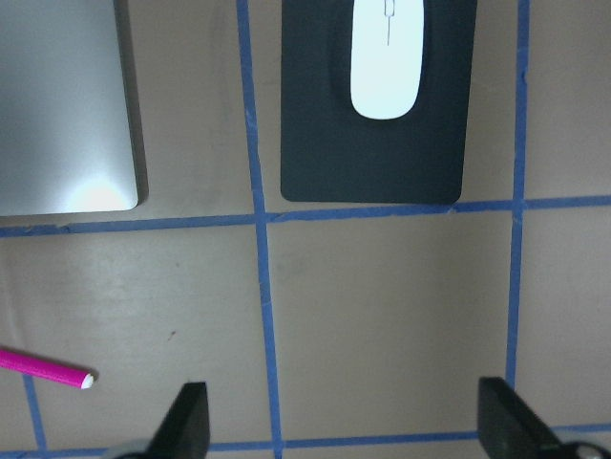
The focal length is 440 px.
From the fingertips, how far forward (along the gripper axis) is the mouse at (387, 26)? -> Something like 218 millimeters.
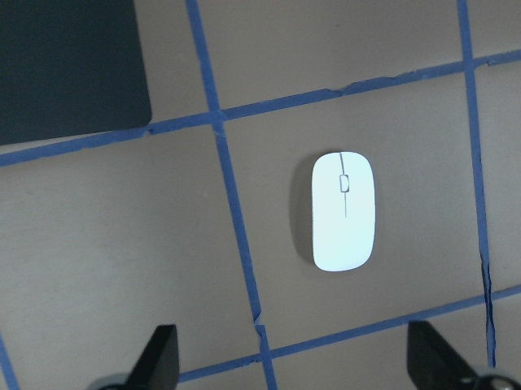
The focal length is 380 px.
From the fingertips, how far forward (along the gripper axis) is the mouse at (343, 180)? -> Something like 182 millimeters.
